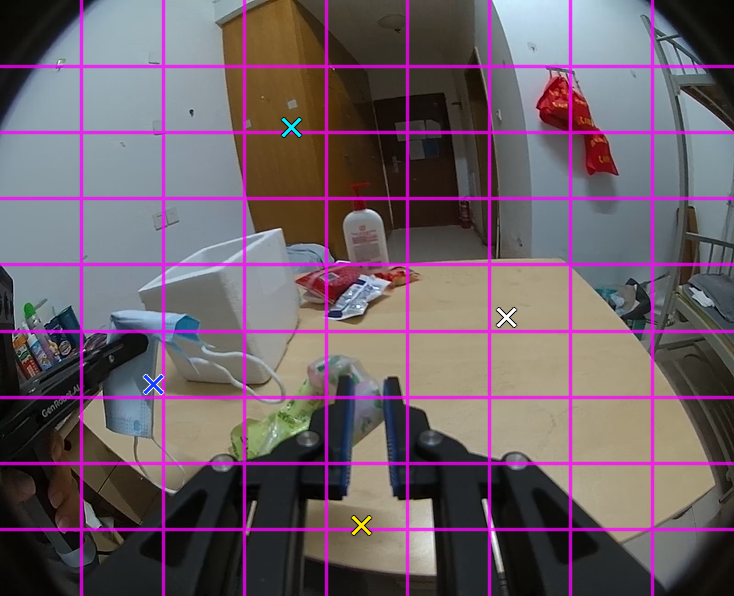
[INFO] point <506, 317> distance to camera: 38 cm
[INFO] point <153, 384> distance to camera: 16 cm
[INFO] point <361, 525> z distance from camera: 17 cm
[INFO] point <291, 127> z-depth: 147 cm
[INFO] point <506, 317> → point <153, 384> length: 43 cm
